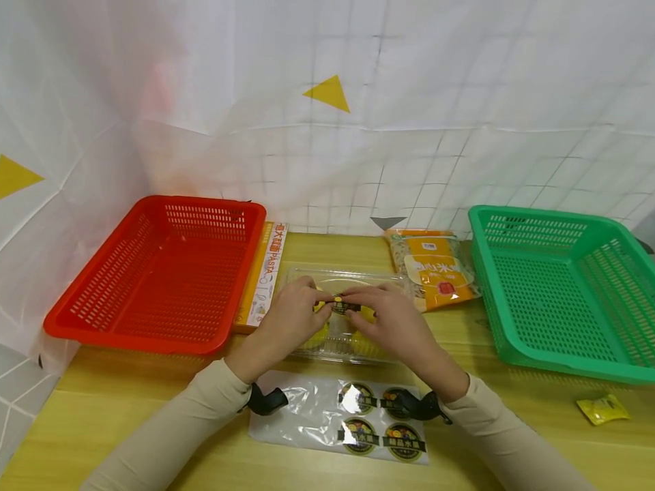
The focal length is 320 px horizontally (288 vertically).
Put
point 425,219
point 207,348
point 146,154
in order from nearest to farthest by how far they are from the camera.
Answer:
1. point 207,348
2. point 146,154
3. point 425,219

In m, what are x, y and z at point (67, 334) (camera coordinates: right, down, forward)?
(-0.354, 0.135, 0.402)

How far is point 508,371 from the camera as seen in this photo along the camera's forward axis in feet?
1.768

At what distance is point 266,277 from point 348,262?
0.181 meters

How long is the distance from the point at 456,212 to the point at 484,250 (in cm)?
14.8

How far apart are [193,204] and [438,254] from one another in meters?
0.510

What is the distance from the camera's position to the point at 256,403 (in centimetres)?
39.7

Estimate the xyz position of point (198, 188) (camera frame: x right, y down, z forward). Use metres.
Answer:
(-0.261, -0.128, 0.633)

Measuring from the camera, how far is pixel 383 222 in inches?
28.66

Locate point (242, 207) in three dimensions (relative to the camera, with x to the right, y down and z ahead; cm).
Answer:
(-17.3, -8.7, 64.4)

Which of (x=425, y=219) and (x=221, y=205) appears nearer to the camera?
(x=221, y=205)

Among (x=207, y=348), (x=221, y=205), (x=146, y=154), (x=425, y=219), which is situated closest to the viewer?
(x=207, y=348)

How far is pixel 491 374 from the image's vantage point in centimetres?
53.4

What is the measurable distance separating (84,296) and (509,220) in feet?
2.602

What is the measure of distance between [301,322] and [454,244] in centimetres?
44.0

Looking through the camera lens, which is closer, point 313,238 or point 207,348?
point 207,348

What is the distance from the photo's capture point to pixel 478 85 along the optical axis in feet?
1.632

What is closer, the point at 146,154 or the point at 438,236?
the point at 146,154

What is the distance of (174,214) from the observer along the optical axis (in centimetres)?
65.3

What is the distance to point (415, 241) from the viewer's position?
0.701m

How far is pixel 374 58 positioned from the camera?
1.506ft

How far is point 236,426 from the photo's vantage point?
1.429 ft

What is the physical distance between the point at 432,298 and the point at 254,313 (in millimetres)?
317
